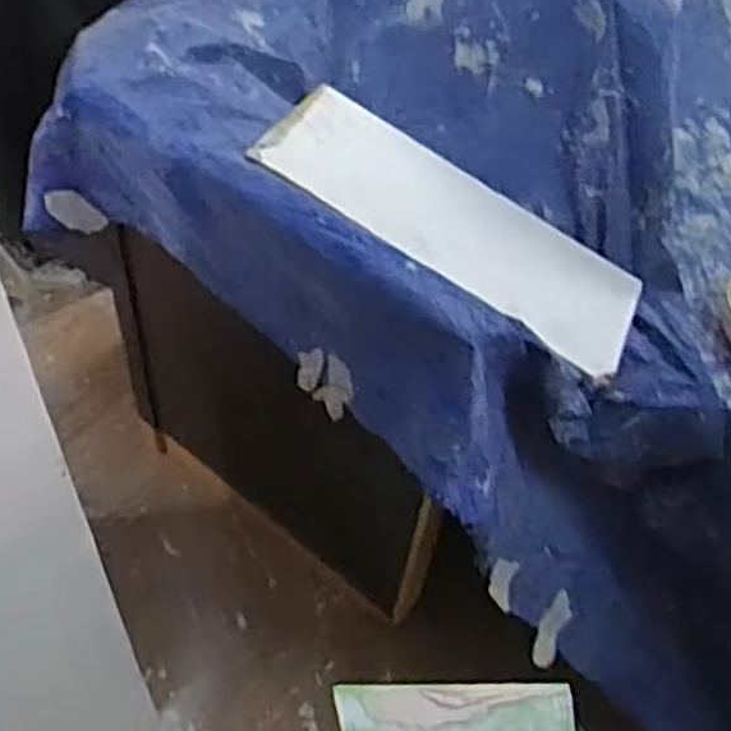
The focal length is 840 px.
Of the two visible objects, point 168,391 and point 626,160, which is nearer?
point 626,160

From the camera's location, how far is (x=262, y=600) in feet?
5.811

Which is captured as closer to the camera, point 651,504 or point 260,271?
point 260,271

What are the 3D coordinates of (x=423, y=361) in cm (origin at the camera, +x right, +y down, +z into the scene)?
(6.3, -0.7, 92.6)

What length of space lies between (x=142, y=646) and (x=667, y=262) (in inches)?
44.62

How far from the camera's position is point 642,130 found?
1136mm

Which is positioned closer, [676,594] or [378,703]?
[378,703]

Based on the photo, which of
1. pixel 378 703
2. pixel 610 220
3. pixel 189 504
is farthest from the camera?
pixel 189 504

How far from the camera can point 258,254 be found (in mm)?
1055

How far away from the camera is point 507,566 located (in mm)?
1221

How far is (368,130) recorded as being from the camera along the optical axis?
1133mm

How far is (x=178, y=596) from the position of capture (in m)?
1.642

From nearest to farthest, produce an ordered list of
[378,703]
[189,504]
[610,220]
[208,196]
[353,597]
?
[378,703] < [208,196] < [610,220] < [353,597] < [189,504]

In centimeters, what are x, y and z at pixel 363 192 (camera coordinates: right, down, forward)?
(-0.3, -23.8, 113.1)

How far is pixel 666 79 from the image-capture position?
113.7 centimetres

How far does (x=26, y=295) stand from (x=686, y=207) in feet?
5.387

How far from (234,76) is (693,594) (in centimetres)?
107.0

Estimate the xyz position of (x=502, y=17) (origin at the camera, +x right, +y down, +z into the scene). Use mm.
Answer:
(194, -491, 1140)

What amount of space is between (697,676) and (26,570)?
1132 millimetres

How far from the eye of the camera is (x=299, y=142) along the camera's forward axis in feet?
3.671

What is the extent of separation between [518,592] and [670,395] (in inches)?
14.43

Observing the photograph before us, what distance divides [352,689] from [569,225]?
0.755 meters

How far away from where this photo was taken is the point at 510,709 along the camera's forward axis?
643 millimetres
